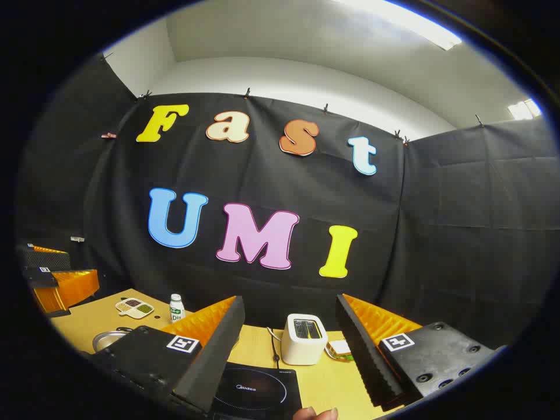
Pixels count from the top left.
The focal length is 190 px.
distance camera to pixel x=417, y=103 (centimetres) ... 163.1
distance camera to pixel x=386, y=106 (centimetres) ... 155.1
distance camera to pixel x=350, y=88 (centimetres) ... 146.9
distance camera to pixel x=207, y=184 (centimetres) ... 93.9
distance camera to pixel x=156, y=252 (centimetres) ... 83.3
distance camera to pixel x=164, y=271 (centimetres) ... 83.5
